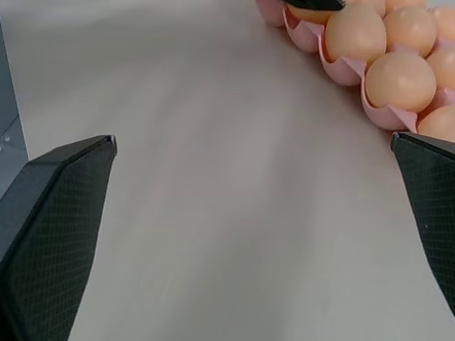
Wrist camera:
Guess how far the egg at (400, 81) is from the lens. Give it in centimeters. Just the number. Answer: 23.1
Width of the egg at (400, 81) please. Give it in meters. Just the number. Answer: 0.039
